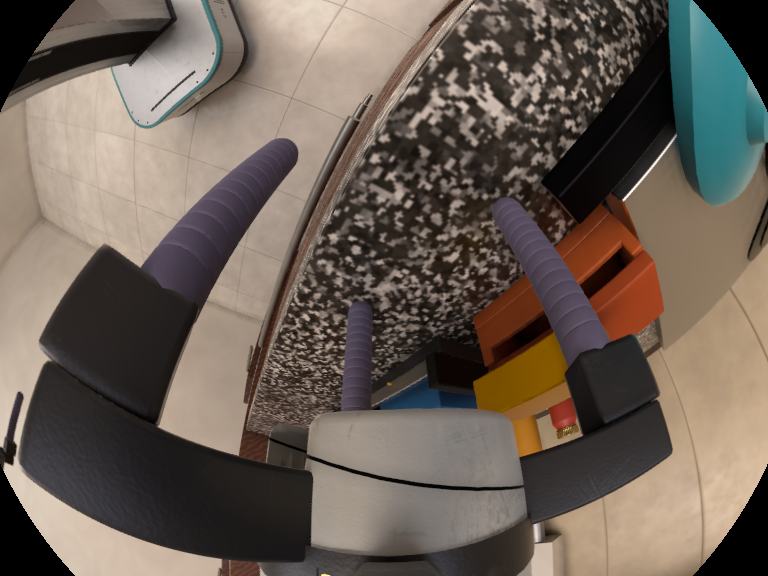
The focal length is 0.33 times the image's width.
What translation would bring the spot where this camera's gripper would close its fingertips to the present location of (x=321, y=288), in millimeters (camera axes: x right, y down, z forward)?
(-46, 34, 44)

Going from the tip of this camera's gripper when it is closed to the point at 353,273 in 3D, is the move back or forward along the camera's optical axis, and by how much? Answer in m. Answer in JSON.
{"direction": "forward", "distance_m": 0.034}

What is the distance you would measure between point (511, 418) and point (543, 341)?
2.46 inches

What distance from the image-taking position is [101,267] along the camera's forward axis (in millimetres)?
24

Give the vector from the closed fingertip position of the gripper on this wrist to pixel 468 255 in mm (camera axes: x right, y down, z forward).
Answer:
(55, 12, 23)

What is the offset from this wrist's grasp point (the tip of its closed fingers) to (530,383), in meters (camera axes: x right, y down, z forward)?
(0.077, 0.084, -0.024)

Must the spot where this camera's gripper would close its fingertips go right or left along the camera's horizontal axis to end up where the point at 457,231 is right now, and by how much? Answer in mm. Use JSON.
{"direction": "right", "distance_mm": 44}

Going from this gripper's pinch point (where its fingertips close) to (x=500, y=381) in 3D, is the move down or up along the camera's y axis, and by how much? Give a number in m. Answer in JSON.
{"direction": "down", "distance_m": 0.088}

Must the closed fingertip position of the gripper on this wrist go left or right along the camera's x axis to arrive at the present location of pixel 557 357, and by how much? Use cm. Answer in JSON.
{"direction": "right", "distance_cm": 8.7}

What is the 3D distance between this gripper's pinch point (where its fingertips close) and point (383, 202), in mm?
14

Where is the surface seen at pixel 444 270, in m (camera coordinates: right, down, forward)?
(0.041, -0.012, 0.170)

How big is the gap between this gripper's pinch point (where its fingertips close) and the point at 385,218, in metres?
0.007

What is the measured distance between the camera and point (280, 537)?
0.02 meters

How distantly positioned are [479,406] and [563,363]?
5.9 centimetres

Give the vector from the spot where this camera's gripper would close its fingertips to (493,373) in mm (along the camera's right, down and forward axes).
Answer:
(66, 85, 1)

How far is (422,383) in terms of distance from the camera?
0.796 ft

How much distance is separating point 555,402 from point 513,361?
0.154ft

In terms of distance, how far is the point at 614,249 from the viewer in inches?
4.24

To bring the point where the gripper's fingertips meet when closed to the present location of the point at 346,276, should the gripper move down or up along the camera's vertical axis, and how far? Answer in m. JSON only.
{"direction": "down", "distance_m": 0.025}

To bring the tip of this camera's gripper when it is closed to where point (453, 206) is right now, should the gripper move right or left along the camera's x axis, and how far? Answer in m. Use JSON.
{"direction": "right", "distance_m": 0.038}
